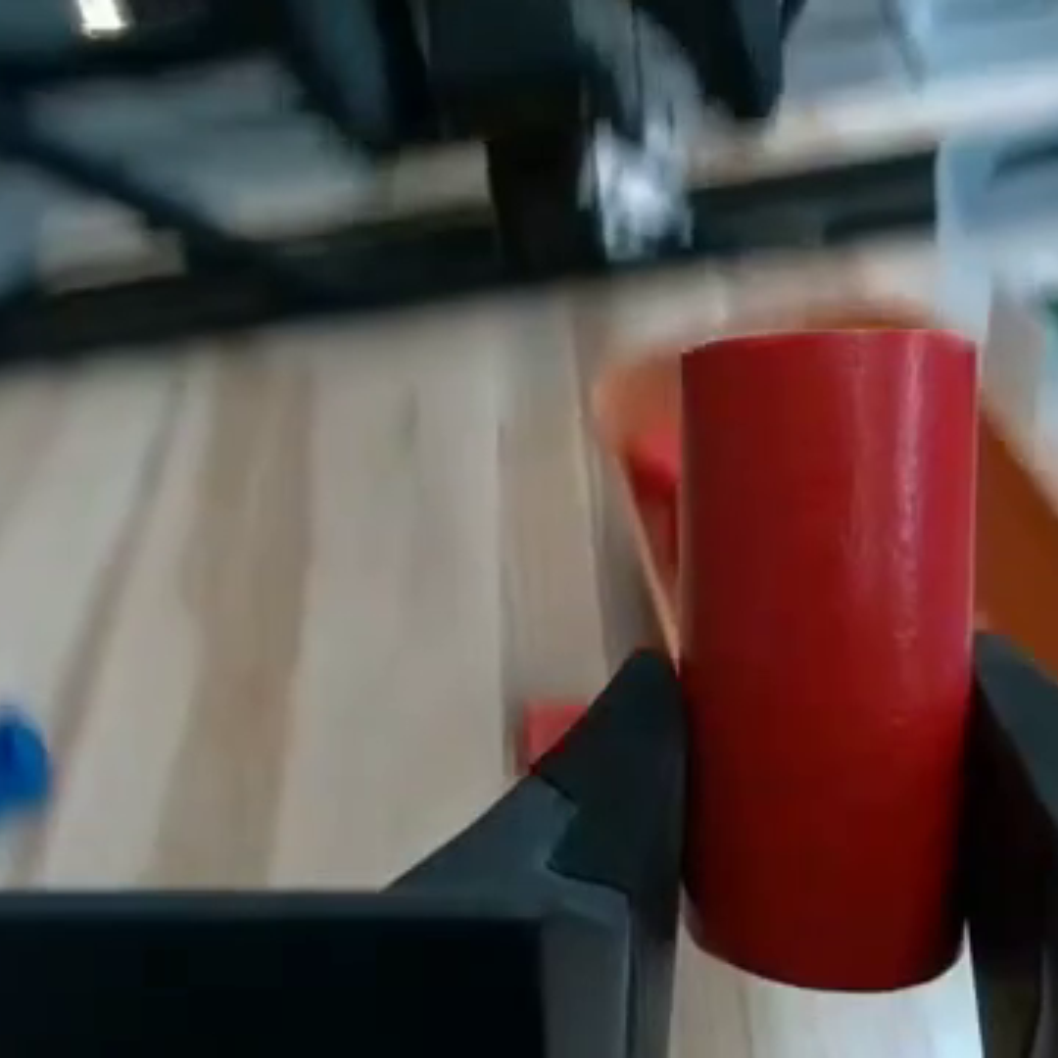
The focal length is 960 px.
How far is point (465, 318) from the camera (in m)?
0.559
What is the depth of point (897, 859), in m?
0.083
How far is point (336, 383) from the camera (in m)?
0.530
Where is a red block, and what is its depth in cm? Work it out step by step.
Position in the image: (824, 671)
Edges: (828, 333), (828, 988)
Apparent span = 988 - 333 = 655 px
True span ≈ 5.7 cm
Distance from the camera = focal length * true span / apparent span = 960 * 5.7 / 655 = 8.4 cm
